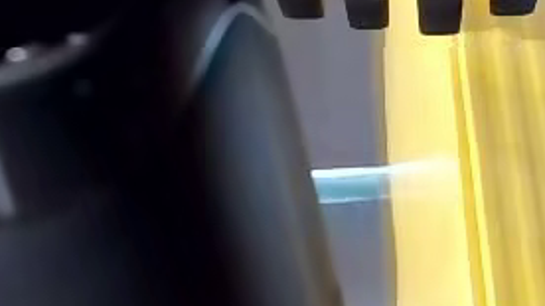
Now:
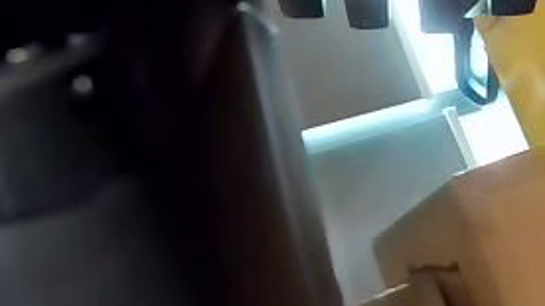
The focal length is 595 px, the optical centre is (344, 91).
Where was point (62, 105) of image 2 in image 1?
on the gripper
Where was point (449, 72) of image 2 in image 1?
out of view
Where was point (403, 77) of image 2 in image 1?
out of view
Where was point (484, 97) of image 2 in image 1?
out of view
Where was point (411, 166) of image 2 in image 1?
out of view
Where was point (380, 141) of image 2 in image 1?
out of view
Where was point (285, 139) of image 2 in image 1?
on the gripper
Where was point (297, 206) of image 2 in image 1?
on the gripper
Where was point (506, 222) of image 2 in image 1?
out of view
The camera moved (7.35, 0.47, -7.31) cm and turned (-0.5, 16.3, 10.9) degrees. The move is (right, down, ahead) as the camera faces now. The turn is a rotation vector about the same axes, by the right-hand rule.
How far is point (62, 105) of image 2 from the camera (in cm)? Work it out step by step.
In image 1: it moves with the camera, so can't triangulate
Depth ≈ 4.8 cm
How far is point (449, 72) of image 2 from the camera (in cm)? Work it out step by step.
In image 1: out of view, so can't triangulate
Depth ≈ 114.4 cm
